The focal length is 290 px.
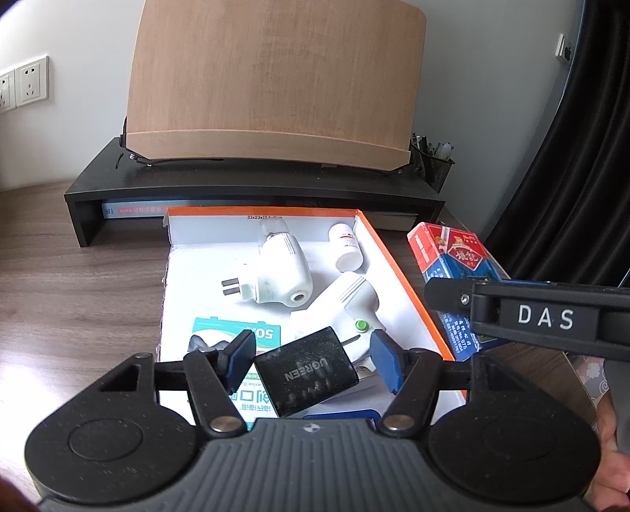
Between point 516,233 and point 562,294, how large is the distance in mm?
799

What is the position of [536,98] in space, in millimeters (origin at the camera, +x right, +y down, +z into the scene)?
(585, -447, 503)

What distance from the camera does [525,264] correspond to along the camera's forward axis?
2.092 ft

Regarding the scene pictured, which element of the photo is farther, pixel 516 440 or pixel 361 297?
pixel 361 297

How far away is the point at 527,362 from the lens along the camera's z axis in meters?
0.28

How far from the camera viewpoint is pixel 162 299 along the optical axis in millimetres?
259

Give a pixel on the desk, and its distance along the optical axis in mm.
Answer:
(79,299), 230 mm

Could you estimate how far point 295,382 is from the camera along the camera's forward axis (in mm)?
120

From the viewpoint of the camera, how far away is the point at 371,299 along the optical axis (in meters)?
0.20

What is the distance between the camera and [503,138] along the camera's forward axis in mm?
577

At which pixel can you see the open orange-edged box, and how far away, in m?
(380,268), 0.312 m

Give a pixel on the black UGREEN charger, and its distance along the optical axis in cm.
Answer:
(306, 370), 12.3 cm

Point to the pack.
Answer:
[453, 271]

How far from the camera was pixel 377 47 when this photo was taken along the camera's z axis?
308mm

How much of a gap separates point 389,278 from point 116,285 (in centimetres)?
28.6

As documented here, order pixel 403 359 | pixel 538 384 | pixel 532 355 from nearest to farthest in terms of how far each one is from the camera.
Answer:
pixel 403 359 < pixel 538 384 < pixel 532 355

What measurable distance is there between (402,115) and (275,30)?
0.694ft

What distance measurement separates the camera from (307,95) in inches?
12.72

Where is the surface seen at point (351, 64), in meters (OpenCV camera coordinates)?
(0.048, -0.267, 0.314)

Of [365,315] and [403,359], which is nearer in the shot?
[403,359]

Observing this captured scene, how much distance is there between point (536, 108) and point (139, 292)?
3.062 feet

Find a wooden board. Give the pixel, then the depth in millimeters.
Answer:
(275, 79), 302 millimeters
